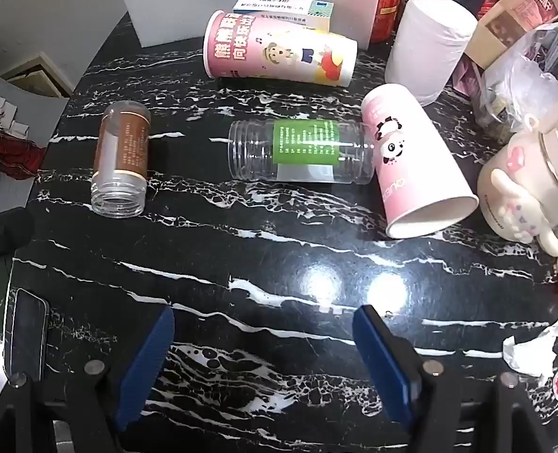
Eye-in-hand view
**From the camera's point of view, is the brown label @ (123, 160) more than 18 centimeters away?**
Yes.

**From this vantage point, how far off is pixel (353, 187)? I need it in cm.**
28.7 centimeters.

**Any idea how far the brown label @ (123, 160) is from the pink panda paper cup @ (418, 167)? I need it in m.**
0.262 meters.

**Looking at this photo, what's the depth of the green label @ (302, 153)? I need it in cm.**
23.9 centimeters.

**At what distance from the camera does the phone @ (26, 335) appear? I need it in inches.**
9.8 inches.

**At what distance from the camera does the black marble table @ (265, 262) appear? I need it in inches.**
10.7 inches.

